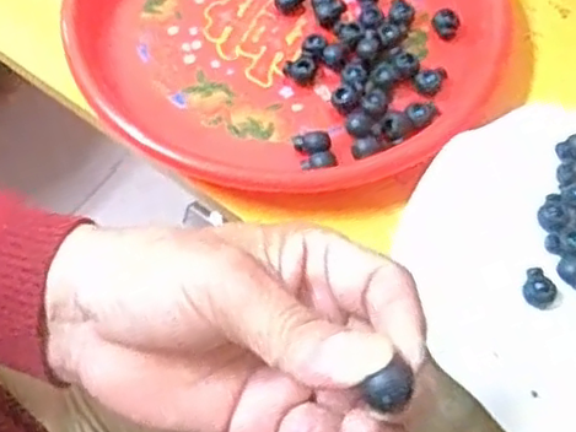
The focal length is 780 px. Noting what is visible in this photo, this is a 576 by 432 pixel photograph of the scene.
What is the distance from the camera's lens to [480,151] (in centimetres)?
41.7

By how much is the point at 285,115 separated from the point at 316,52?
42mm

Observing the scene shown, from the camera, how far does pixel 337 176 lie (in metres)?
0.398

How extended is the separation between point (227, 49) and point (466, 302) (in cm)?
20.1

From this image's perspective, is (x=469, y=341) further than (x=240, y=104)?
No

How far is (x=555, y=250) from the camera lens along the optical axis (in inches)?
15.92

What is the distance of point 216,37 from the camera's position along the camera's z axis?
1.526 ft

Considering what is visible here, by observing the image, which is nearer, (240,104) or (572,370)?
(572,370)

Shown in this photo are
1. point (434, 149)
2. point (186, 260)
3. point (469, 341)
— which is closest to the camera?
point (186, 260)

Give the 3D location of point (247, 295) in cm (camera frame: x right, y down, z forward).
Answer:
(-1.3, 2.4, 24.4)

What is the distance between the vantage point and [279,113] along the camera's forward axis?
0.443 metres

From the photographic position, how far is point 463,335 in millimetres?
373

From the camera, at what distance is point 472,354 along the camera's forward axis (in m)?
0.369

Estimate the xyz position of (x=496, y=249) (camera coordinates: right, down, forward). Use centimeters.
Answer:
(10.2, 1.6, 40.2)

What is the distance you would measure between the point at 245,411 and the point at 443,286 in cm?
14.2

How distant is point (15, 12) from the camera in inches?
22.38

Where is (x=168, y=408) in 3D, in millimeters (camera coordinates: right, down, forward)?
(-43, 68, 276)

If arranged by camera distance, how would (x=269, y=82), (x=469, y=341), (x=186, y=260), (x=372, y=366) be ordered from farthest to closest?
(x=269, y=82) → (x=469, y=341) → (x=186, y=260) → (x=372, y=366)

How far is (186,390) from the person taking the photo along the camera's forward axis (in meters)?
0.276

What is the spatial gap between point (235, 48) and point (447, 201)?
0.157 meters

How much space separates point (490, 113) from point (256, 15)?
0.151m

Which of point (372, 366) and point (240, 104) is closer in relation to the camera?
point (372, 366)

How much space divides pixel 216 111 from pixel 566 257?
19.7cm
